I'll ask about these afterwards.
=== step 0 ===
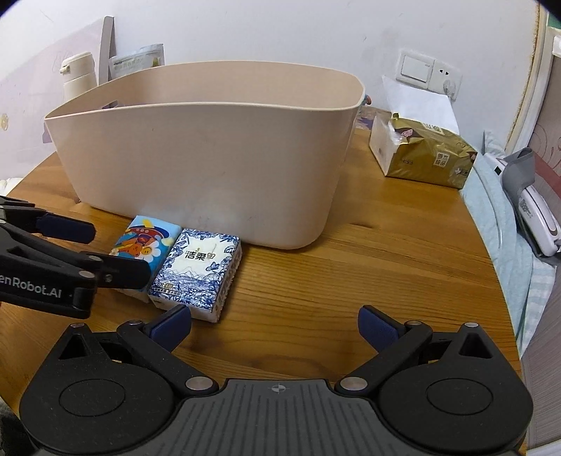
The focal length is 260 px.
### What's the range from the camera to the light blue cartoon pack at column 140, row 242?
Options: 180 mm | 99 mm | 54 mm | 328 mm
180 mm

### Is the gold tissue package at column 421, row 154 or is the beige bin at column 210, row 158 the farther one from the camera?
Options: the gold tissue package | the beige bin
the gold tissue package

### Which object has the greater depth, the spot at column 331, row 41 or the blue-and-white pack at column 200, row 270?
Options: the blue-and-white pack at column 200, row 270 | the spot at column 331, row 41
the spot at column 331, row 41

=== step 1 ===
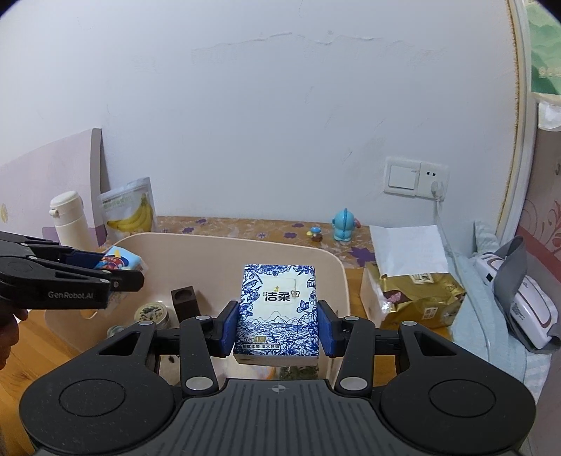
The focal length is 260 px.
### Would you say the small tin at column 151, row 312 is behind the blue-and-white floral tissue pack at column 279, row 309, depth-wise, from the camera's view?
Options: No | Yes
Yes

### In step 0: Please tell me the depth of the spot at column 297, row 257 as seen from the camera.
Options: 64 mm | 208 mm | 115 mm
208 mm

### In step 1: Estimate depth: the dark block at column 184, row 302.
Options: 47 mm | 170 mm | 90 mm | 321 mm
321 mm

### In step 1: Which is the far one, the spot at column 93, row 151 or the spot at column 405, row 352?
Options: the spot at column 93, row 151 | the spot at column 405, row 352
the spot at column 93, row 151

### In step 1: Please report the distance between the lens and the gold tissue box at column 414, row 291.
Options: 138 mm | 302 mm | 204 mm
302 mm

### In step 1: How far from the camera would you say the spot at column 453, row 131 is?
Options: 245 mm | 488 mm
488 mm

